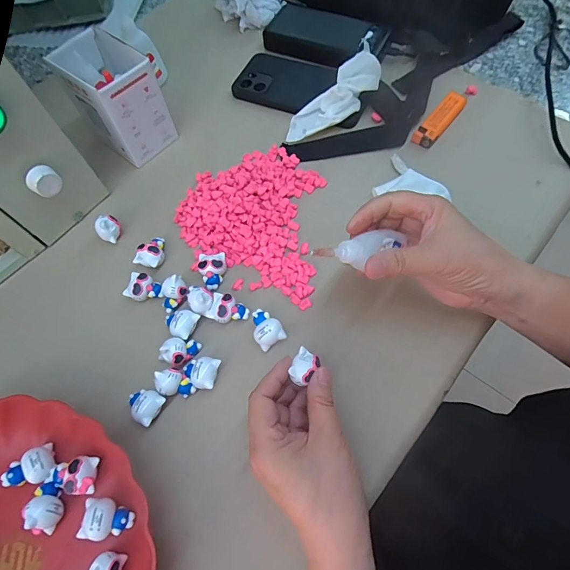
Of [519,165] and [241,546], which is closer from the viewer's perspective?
[241,546]

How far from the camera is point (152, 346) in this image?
0.35 m

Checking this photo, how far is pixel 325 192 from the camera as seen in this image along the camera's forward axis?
1.326 ft

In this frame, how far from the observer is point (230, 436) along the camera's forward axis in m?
0.31

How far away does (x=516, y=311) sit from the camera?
29.4 centimetres

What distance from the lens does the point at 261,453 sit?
9.68 inches

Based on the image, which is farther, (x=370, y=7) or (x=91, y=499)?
(x=370, y=7)

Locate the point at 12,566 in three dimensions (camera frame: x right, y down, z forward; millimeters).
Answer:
(-199, 205, 279)

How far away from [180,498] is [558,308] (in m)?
0.32

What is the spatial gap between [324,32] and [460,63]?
17.6 centimetres

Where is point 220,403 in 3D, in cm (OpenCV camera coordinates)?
(-5.3, 9.7, 31.5)

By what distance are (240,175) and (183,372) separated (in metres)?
0.21

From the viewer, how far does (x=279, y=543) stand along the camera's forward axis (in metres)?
0.28

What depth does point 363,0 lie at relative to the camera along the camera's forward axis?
19.78 inches

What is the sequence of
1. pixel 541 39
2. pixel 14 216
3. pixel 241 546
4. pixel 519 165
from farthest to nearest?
pixel 541 39 > pixel 519 165 > pixel 14 216 > pixel 241 546

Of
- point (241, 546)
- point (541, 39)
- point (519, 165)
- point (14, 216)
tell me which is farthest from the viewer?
point (541, 39)

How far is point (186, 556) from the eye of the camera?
278 mm

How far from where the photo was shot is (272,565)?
10.78 inches

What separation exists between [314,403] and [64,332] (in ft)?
0.83

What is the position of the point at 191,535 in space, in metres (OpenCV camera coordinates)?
(-0.069, 0.186, 0.283)

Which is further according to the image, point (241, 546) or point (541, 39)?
point (541, 39)

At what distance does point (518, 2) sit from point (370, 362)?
21.95 inches
